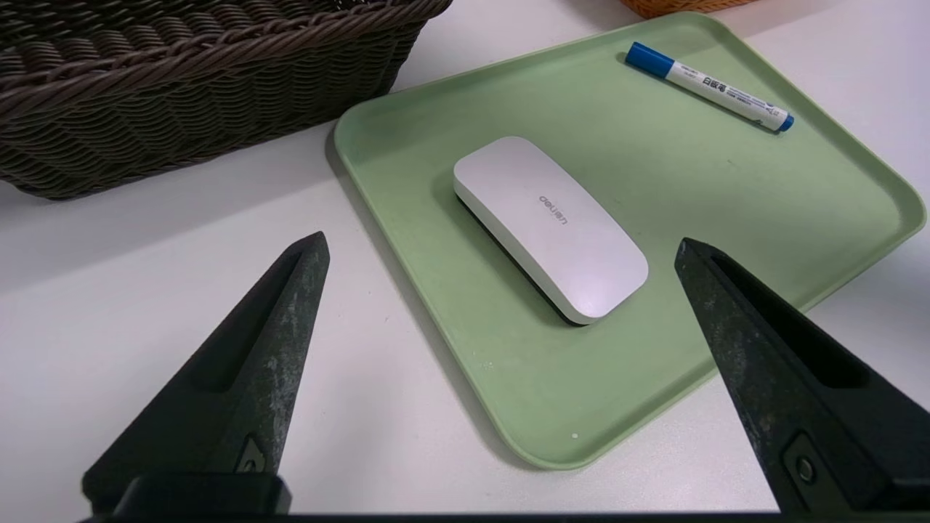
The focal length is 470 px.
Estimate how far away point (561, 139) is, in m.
0.348
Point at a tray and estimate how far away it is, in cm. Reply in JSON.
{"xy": [726, 217], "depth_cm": 33.1}
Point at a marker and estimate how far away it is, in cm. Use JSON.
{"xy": [708, 86], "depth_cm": 38.0}
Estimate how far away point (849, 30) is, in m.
0.476
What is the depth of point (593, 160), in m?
0.342
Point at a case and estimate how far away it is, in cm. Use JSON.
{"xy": [550, 224], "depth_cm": 27.0}
